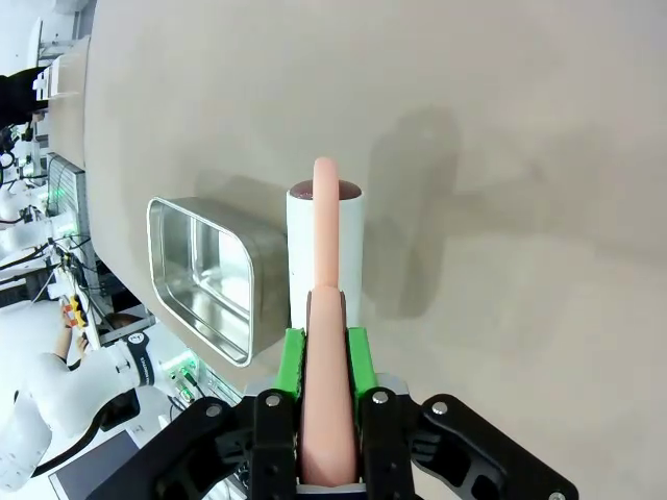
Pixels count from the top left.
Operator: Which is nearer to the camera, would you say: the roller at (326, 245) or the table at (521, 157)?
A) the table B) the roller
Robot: B)
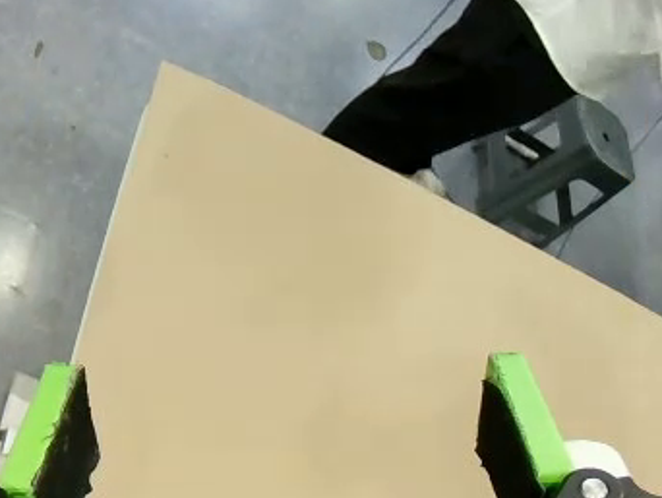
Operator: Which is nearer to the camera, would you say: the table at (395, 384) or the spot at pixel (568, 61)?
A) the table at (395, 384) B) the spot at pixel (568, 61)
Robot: A)
